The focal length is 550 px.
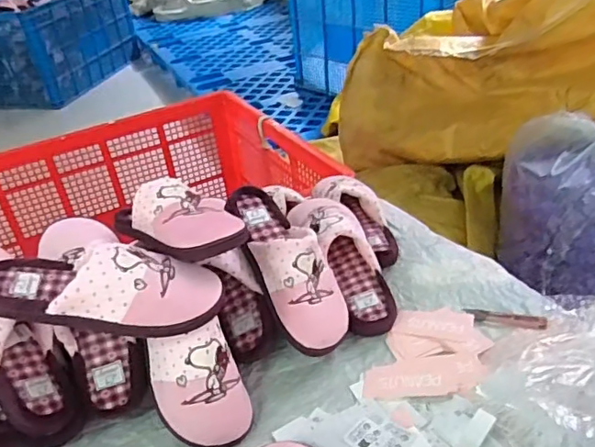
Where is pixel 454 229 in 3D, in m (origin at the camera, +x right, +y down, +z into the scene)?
(0.361, 0.016, 1.282)

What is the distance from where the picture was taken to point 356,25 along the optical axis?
2.147 m

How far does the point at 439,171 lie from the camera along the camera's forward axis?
4.843 ft

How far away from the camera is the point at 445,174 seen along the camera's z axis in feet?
4.827

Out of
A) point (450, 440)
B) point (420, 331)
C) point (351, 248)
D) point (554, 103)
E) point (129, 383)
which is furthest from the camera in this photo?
point (554, 103)

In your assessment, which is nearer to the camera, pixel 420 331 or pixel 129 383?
pixel 129 383

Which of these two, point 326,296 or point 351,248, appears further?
point 351,248

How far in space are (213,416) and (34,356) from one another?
0.213 meters

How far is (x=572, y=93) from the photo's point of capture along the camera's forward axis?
3.776ft

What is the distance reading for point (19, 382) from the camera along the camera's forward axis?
568 millimetres

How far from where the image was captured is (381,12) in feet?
6.740

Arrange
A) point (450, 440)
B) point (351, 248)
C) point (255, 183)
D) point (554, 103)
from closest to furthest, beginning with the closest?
point (450, 440) → point (351, 248) → point (554, 103) → point (255, 183)

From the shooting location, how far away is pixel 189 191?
66.7 cm

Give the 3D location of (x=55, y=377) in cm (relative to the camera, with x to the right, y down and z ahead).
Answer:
(-27.6, 17.6, 60.9)

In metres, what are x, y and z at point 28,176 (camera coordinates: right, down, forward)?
(-0.674, -0.115, 1.380)

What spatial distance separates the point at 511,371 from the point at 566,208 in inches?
23.50

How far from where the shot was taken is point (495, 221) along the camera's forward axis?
1336mm

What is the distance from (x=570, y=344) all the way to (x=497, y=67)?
0.955m

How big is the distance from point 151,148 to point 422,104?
762 millimetres

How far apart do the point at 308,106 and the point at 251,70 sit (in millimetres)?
619

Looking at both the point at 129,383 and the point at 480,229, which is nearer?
the point at 129,383

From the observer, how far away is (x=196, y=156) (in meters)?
1.565

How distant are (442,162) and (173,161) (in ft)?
2.375
